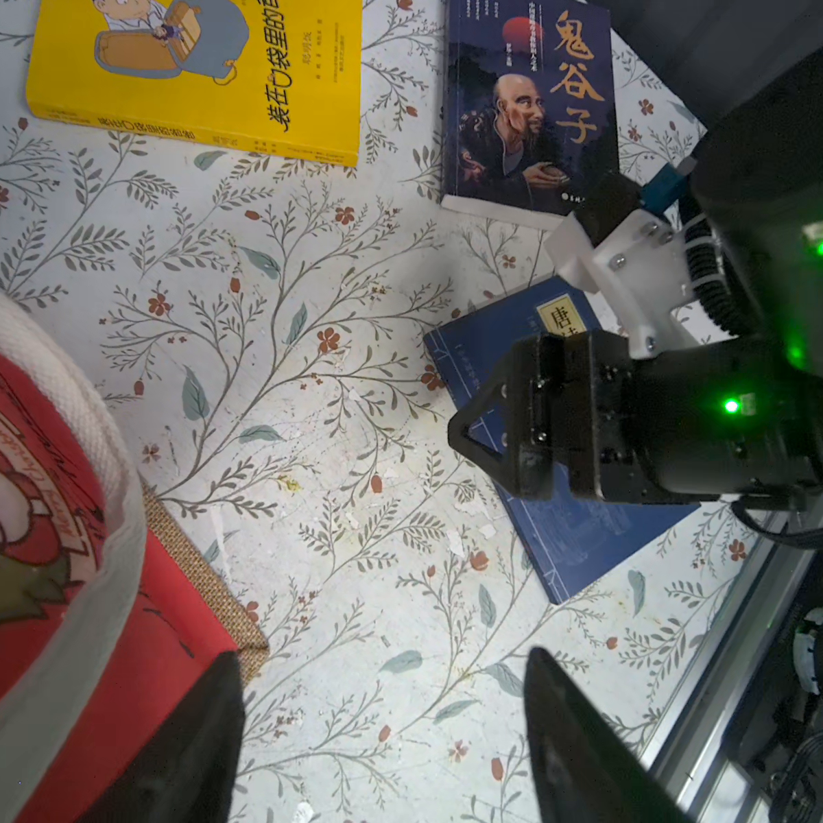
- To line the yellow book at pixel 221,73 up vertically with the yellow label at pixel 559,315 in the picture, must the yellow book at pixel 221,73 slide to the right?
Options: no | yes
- yes
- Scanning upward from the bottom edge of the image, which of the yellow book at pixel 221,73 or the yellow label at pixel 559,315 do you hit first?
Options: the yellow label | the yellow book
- the yellow label
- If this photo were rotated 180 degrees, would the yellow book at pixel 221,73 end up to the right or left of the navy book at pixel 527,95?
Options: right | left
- right
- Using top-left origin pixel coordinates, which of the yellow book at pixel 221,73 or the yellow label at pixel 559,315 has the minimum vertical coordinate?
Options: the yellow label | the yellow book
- the yellow book
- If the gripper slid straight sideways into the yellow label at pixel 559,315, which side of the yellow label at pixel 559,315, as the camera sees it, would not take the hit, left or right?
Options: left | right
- right
